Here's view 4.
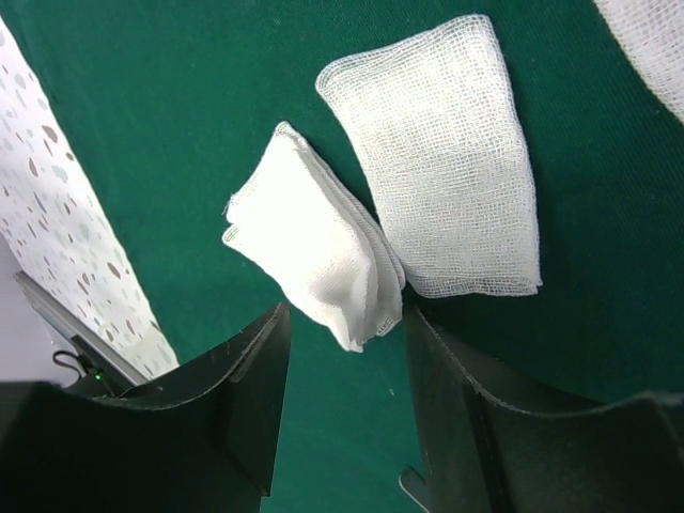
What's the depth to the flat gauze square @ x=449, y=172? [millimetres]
109 mm.
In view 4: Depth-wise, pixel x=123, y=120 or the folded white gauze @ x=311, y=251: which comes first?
The folded white gauze @ x=311, y=251.
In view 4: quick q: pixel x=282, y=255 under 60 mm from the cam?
No.
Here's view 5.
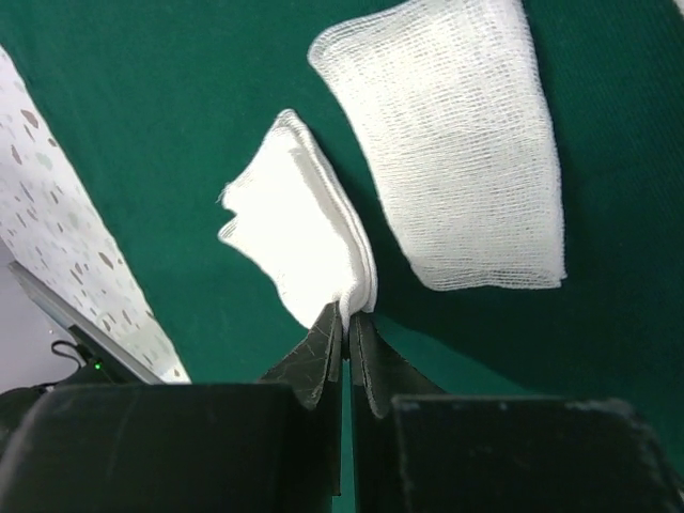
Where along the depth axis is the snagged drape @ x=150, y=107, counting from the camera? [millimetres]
174 mm.
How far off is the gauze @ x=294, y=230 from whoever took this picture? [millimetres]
146 mm.
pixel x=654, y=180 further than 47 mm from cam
Yes.
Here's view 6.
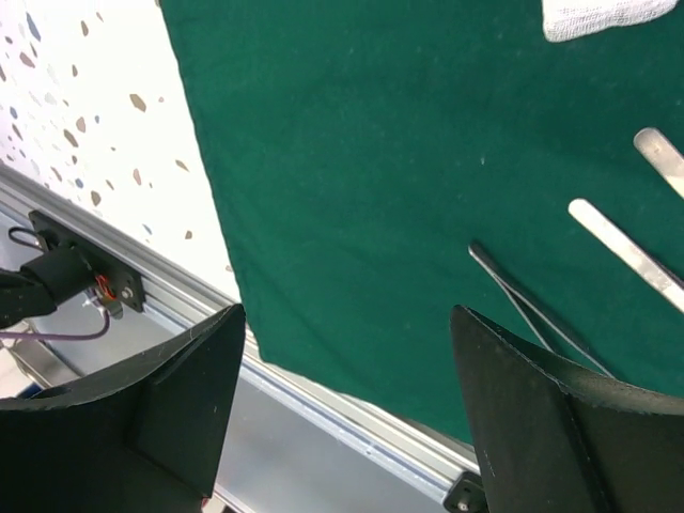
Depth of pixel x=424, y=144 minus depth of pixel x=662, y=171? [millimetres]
51 mm.
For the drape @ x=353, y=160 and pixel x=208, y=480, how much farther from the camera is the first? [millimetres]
149 mm.
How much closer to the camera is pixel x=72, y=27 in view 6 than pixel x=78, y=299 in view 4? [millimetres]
167 mm.
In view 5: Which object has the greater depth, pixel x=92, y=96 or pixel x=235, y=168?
Pixel x=92, y=96.
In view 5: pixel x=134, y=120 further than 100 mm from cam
Yes.
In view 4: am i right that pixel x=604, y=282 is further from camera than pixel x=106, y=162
No.
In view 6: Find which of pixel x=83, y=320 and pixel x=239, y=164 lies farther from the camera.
Pixel x=83, y=320.
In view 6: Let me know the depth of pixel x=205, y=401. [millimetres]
110 mm.
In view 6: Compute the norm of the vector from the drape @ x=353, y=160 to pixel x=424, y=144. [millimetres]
49 mm.
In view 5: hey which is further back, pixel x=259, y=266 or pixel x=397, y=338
Pixel x=259, y=266.
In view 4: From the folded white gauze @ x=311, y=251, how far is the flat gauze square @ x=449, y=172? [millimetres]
50 mm.
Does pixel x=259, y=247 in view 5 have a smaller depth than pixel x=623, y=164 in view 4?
No.
